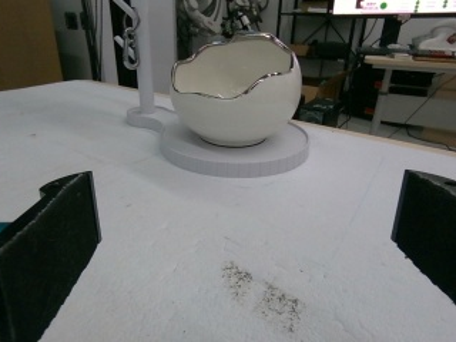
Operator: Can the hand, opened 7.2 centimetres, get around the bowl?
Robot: No
